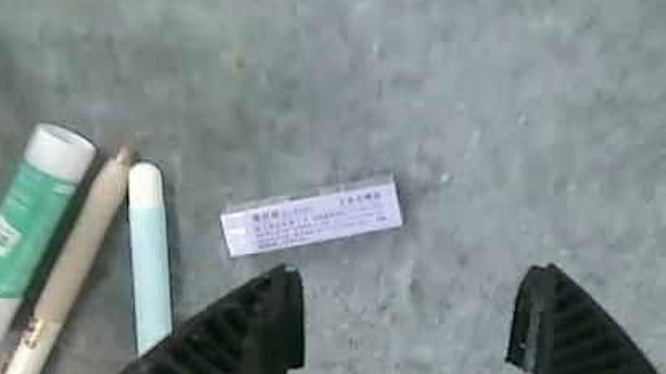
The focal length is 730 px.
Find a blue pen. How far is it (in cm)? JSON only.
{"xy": [148, 235], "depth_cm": 24.8}
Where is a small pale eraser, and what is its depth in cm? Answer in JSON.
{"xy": [358, 207], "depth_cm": 25.2}
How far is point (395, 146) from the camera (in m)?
0.252
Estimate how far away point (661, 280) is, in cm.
25.5
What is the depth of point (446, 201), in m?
0.254
